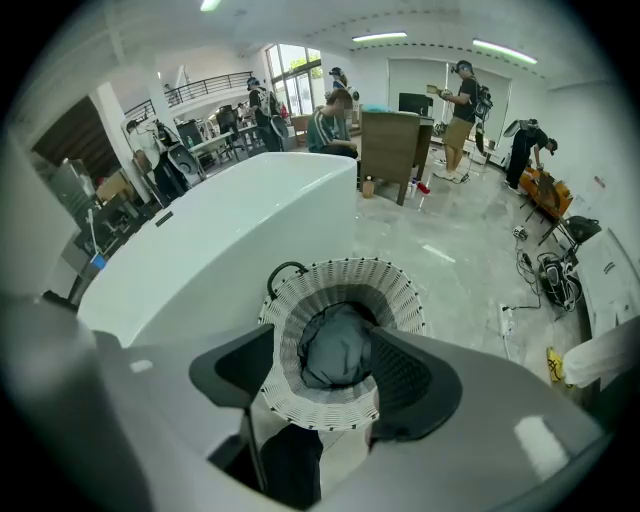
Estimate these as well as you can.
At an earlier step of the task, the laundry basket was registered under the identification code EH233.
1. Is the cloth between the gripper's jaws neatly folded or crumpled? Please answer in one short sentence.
The cloth is crumpled.
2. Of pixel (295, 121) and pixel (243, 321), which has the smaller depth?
pixel (243, 321)
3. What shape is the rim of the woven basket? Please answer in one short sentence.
The rim of the basket is round.
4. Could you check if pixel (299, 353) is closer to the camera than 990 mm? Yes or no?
Yes.
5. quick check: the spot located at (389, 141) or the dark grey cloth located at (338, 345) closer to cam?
dark grey cloth
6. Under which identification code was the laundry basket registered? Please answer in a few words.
Identification code EH233
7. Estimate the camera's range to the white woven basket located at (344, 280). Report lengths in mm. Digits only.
478
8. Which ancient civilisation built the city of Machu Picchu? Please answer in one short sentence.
Machu Picchu was built by the Inca civilisation.
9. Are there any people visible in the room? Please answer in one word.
Yes
